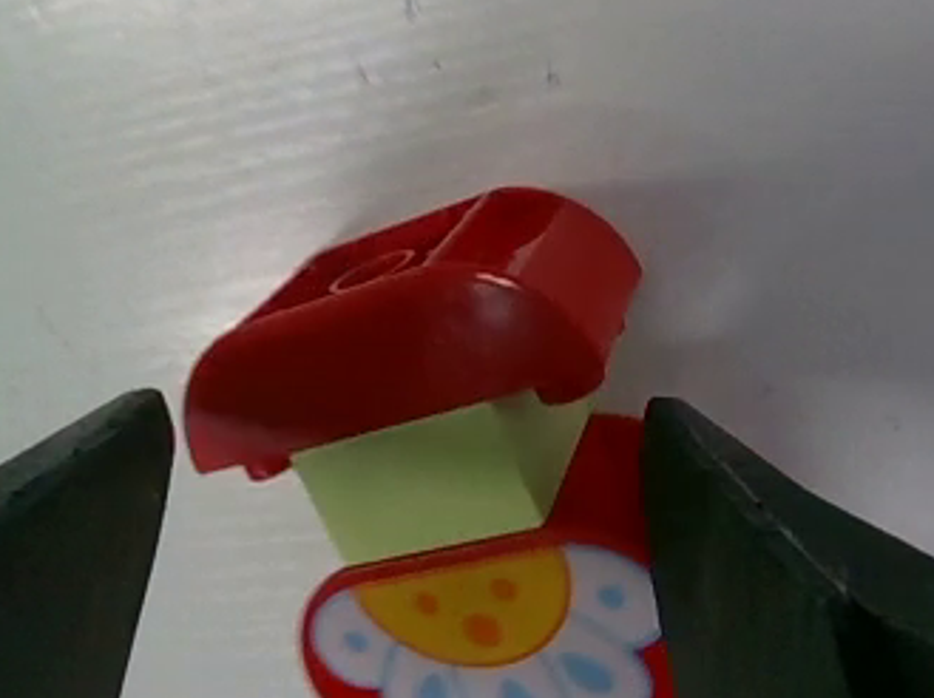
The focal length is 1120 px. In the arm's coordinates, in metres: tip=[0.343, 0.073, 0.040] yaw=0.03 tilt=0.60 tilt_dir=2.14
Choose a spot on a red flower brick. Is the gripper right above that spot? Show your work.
Red flower brick: at (484, 636)
Spot straight below the gripper: (400, 421)
Gap right in the picture ≈ 0.012 m
Gap up in the picture ≈ -0.029 m
Picture right, in the arm's axes = (cos(yaw), sin(yaw)) = (cos(0.03), sin(0.03)) = (1.000, 0.030)
Picture up, in the arm's axes = (-sin(yaw), cos(yaw)) = (-0.030, 1.000)
Move = gap right * picture right + gap up * picture up = 0.012 * (1.000, 0.030) + (-0.029) * (-0.030, 1.000) = (0.013, -0.029) m
Target = tip + move = (0.343, 0.073) + (0.013, -0.029) = (0.356, 0.044) m
Length of the move = sqrt(0.013^2 + (-0.029)^2) = 0.032 m
Lined up (within 0.02 m)? 0.032 >= 0.02, so no
